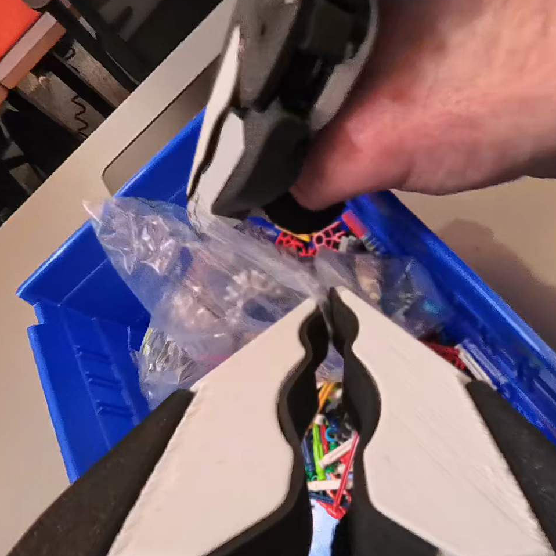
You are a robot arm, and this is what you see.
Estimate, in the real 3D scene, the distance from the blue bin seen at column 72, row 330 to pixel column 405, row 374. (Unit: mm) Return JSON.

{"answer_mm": 291}

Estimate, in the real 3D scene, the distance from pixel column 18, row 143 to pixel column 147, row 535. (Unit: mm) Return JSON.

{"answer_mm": 2324}

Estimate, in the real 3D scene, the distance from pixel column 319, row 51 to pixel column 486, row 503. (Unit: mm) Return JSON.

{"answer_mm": 115}

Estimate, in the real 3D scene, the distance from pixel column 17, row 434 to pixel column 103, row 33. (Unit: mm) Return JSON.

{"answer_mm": 1134}

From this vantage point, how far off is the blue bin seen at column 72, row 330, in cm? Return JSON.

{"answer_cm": 33.5}

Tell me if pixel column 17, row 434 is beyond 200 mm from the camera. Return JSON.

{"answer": true}

